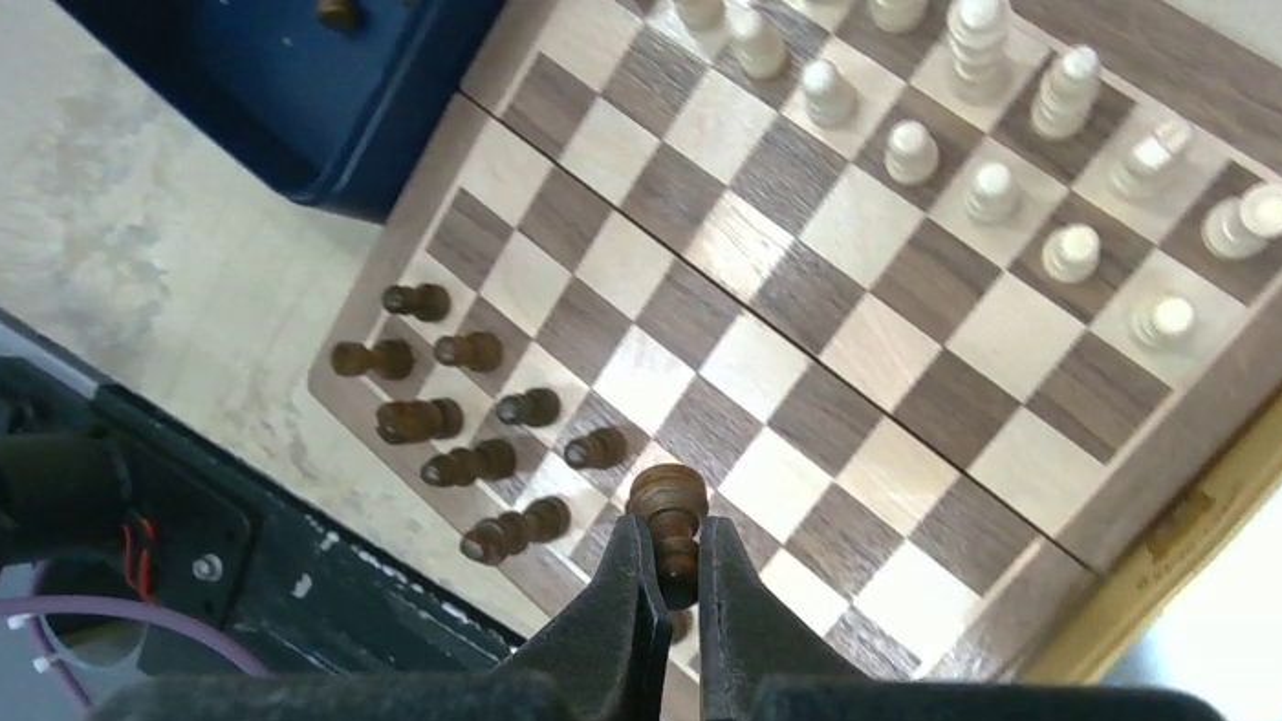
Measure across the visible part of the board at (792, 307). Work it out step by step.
Actual span ≈ 29.5 cm
Edge pixels: (421, 165), (1201, 464)
Apparent span = √((1201 - 421)² + (464 - 165)²) = 835 px
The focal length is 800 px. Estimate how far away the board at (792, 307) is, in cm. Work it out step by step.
Distance = focal length × actual span / apparent span = 800 × 29.5 / 835 = 28.3 cm
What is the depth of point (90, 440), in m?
0.398
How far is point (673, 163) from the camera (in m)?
0.281
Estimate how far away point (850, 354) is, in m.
0.267
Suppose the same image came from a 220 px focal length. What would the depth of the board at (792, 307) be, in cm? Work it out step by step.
Distance = focal length × actual span / apparent span = 220 × 29.5 / 835 = 7.8 cm
